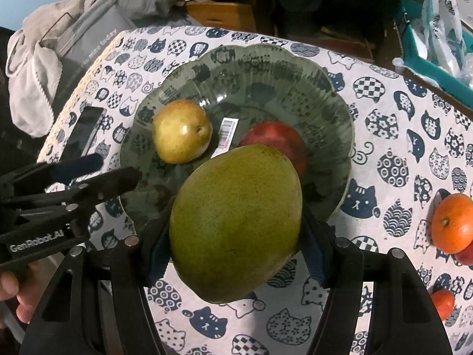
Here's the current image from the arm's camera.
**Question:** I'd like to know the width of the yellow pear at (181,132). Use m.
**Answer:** 0.063m

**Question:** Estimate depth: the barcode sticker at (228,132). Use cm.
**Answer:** 24.1cm

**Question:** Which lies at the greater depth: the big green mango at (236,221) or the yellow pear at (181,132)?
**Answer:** The yellow pear

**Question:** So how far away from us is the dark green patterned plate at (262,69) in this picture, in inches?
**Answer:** 9.8in

